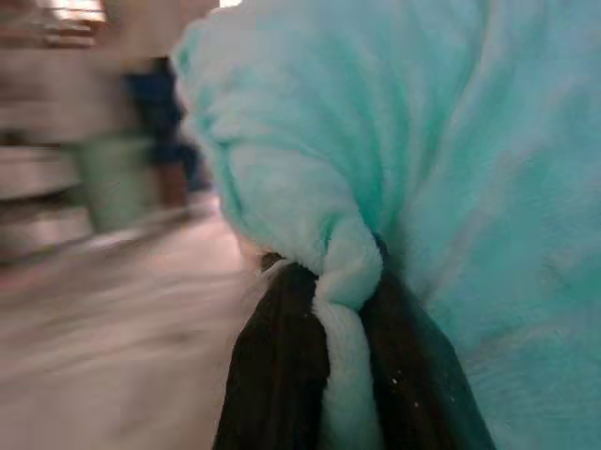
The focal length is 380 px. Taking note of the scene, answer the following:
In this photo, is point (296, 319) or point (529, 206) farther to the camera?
point (529, 206)

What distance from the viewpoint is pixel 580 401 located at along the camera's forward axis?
7.2 cm

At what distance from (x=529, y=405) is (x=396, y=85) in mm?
84

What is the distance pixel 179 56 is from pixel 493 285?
12.3cm

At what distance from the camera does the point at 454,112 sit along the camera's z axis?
0.345ft

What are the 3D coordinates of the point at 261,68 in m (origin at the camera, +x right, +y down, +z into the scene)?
(-0.012, -0.046, 0.109)

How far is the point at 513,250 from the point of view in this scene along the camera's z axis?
0.285 ft

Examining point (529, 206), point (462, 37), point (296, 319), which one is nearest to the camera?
point (296, 319)

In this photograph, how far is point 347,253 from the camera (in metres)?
0.068

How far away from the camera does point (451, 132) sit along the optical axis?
102mm

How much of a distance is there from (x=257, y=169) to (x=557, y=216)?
0.072 m

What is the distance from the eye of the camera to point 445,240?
92 mm

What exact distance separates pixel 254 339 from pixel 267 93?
0.225 ft

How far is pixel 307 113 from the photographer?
9.9 centimetres

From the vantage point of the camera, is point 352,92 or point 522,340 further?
point 352,92

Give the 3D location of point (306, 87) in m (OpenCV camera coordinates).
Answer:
(0.001, -0.038, 0.103)

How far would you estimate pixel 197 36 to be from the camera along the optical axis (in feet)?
0.426

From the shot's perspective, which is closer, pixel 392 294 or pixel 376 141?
pixel 392 294

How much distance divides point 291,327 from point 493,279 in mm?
50

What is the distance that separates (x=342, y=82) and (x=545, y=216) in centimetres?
6.2

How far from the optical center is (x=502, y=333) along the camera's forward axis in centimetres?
7.9

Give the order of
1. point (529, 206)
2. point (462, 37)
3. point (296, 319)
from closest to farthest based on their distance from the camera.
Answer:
point (296, 319) < point (529, 206) < point (462, 37)

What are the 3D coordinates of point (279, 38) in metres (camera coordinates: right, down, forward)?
(-0.007, -0.056, 0.112)
